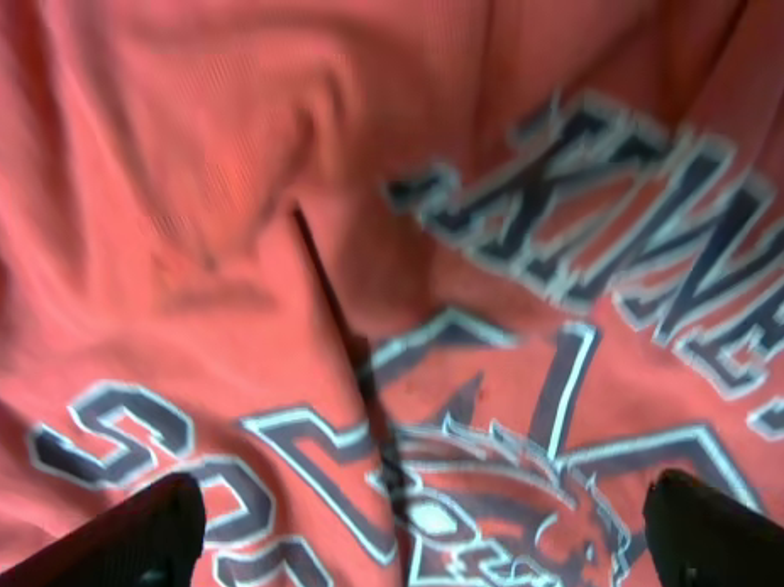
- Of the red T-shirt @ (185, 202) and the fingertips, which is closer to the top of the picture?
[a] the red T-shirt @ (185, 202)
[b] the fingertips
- a
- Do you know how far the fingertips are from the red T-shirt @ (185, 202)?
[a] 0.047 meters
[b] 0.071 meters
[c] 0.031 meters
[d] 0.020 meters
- b
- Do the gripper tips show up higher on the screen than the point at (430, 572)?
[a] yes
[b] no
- a
